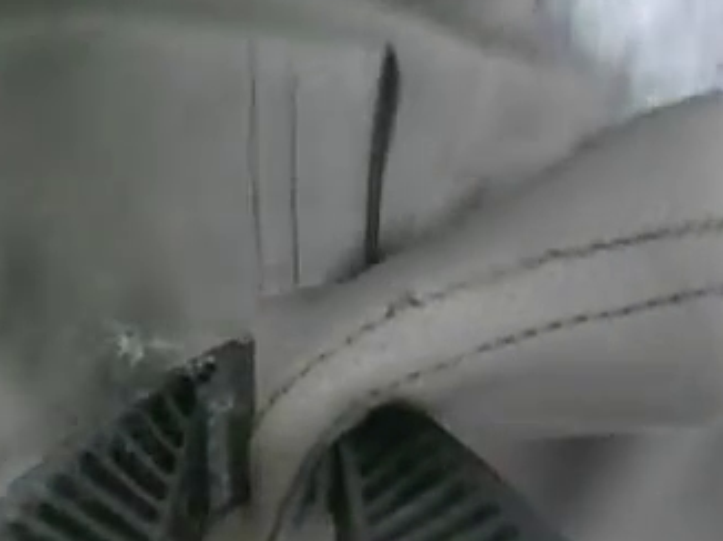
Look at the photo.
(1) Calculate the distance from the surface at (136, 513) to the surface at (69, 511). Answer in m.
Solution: 0.006m
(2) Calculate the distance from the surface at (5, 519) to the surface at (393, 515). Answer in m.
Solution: 0.038m
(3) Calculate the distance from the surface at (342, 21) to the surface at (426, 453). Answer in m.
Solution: 0.060m
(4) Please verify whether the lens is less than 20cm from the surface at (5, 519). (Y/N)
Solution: Y
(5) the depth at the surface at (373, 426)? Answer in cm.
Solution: 12.0cm
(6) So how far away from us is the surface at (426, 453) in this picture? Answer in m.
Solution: 0.113m
